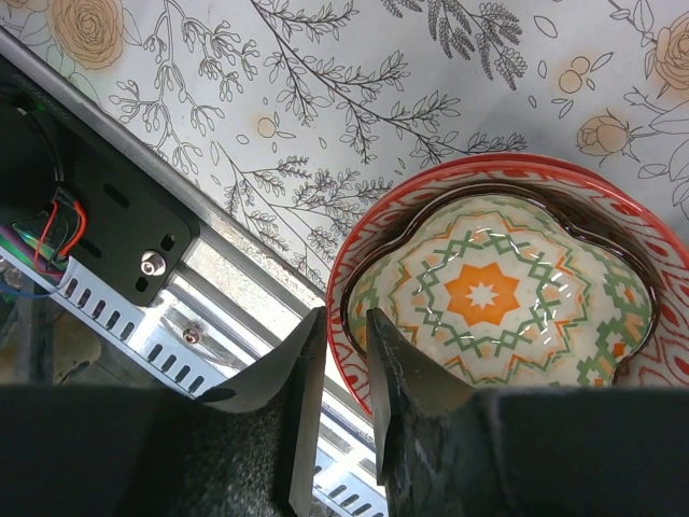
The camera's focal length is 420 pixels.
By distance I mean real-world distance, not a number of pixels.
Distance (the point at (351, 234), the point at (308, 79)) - 88 mm.
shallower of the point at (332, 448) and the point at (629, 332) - The point at (629, 332).
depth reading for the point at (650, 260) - 118 mm.
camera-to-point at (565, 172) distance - 109 mm.
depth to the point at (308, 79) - 184 mm.
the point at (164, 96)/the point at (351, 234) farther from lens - The point at (164, 96).
